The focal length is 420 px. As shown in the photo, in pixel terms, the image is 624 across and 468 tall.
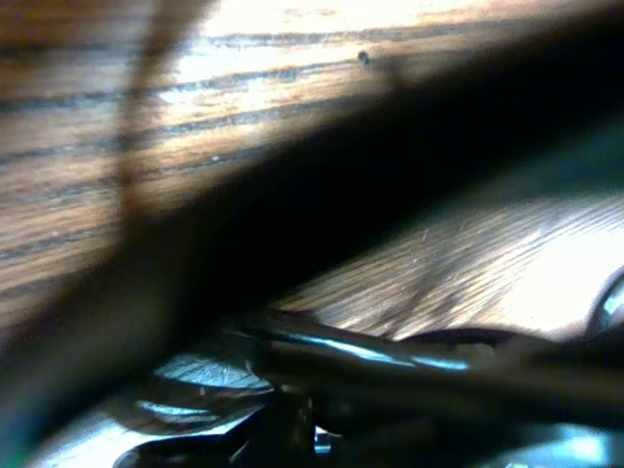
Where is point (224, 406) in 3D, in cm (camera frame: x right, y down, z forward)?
(-2.0, 3.9, 9.5)

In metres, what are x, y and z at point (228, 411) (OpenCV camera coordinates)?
(-0.019, 0.040, 0.094)

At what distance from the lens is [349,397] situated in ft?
0.303

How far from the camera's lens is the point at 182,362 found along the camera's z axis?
0.291 feet

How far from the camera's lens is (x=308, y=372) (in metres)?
0.096

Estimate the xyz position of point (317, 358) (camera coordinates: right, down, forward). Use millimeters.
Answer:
(1, 28, 97)

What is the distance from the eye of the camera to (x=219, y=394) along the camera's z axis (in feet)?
0.310

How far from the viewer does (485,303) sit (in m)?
0.136

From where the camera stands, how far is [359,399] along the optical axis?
0.092 m

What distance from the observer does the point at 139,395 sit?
90 millimetres

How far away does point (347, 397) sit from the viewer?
0.093 m

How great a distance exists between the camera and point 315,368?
9.6 cm
